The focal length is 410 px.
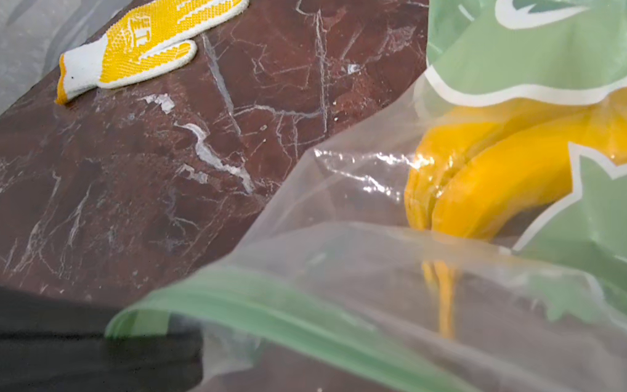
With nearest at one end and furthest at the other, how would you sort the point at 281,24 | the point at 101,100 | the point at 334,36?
the point at 334,36, the point at 281,24, the point at 101,100

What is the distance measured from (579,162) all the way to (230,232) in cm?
21.5

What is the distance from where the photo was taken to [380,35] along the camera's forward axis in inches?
12.96

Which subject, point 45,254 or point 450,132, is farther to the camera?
point 45,254

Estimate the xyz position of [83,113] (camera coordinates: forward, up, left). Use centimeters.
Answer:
(46.8, 7.3, 21.9)

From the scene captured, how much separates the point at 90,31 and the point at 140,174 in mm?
331

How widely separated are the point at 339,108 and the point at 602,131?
191 mm

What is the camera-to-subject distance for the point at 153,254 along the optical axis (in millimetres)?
312

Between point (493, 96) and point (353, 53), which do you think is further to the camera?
point (353, 53)

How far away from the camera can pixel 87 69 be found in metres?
0.494

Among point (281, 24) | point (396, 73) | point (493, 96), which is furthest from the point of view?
point (281, 24)

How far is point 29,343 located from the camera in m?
0.093

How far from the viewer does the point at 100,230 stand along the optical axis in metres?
0.353

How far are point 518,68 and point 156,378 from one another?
15.5cm

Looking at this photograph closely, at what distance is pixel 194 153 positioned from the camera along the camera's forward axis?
1.157 ft

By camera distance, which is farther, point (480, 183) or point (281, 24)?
point (281, 24)

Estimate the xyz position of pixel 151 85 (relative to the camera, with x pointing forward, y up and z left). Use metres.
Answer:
(0.438, 0.095, 0.146)

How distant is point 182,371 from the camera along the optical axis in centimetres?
10.6

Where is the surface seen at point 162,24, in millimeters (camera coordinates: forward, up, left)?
(487, 165, 150)

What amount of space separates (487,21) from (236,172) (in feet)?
0.656

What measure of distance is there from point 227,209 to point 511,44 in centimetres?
20.8

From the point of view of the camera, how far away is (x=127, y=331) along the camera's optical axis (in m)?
0.102

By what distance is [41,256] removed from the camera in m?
0.369
